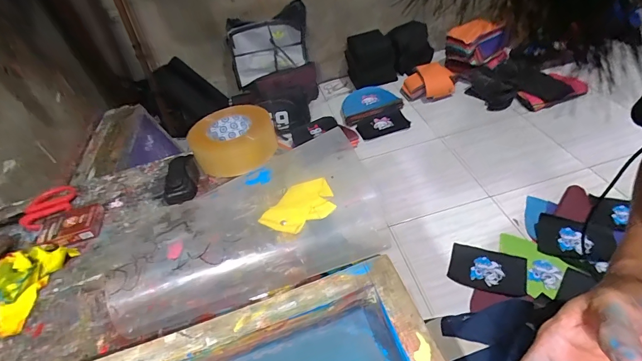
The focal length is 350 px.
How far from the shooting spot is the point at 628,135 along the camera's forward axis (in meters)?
1.231

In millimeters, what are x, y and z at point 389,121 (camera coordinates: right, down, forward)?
(310, -270, 1568)

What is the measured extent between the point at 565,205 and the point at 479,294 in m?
0.441

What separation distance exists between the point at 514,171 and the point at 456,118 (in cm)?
37.3

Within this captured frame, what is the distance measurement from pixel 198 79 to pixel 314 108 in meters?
0.608

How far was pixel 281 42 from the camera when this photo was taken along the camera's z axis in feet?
5.202

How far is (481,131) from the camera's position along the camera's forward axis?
1439mm

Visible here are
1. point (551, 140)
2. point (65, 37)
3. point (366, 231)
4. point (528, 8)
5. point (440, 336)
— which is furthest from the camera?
point (528, 8)

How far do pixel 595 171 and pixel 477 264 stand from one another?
576mm

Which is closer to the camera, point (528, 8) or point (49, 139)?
point (49, 139)

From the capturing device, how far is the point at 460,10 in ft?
6.184

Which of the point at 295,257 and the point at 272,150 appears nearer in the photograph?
the point at 295,257

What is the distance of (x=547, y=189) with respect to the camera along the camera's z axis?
3.915 feet

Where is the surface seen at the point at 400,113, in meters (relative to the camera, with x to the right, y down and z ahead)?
(0.369, -0.308, 1.593)

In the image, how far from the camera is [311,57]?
168.7 centimetres

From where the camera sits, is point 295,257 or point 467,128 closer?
point 295,257

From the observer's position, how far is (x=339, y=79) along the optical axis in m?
1.836

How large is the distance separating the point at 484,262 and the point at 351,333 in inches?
33.07

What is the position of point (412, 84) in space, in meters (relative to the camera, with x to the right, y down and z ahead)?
(0.442, -0.463, 1.661)

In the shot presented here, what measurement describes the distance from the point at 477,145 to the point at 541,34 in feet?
2.317

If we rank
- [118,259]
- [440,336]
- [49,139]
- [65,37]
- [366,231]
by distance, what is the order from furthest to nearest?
[65,37]
[366,231]
[49,139]
[118,259]
[440,336]

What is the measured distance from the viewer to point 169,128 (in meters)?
1.853

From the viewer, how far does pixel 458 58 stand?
1.733 meters
